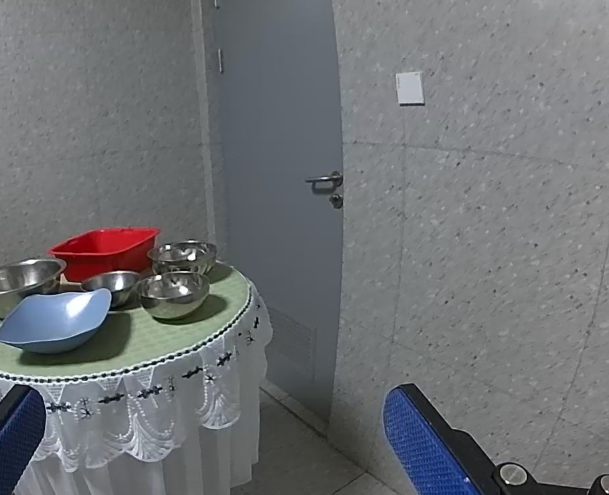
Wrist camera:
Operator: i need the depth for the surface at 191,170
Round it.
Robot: I'd say 193 cm.
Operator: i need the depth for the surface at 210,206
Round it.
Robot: I'd say 202 cm.
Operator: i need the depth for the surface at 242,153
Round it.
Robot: I'd say 179 cm.
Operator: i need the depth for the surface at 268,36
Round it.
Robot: I'd say 148 cm.
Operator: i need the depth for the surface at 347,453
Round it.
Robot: I'd say 150 cm.
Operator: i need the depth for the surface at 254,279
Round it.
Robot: I'd say 192 cm.
